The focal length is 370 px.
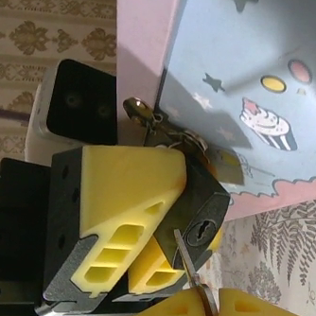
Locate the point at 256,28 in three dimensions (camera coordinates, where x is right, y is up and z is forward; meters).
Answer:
(0.017, 0.023, 0.063)

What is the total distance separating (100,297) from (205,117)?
0.08m

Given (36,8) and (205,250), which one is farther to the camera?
(36,8)

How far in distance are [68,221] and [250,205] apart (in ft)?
0.21

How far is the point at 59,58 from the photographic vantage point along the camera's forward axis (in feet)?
2.51

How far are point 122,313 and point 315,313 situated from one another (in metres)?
0.16

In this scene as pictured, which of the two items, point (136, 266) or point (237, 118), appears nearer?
point (237, 118)

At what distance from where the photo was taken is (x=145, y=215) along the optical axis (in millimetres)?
114

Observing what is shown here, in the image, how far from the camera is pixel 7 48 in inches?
29.70

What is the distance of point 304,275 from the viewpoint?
259 mm

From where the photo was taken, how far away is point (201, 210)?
108mm

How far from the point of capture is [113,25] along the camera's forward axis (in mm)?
787

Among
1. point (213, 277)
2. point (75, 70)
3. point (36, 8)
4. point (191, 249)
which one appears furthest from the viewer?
point (36, 8)

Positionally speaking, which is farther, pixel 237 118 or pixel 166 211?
pixel 166 211

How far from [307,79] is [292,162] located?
0.099 ft

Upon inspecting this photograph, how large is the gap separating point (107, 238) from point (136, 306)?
58mm

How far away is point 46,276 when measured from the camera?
0.13 meters

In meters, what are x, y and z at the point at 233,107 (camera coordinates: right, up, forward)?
(0.018, 0.012, 0.088)

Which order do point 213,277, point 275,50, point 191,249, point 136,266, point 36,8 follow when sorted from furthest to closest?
point 36,8, point 213,277, point 136,266, point 191,249, point 275,50

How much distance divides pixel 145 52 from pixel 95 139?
0.328ft

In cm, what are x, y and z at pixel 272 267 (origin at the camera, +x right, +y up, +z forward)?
(10.0, -9.5, 31.0)

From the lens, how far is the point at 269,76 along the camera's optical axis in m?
0.07

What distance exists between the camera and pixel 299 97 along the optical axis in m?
0.07
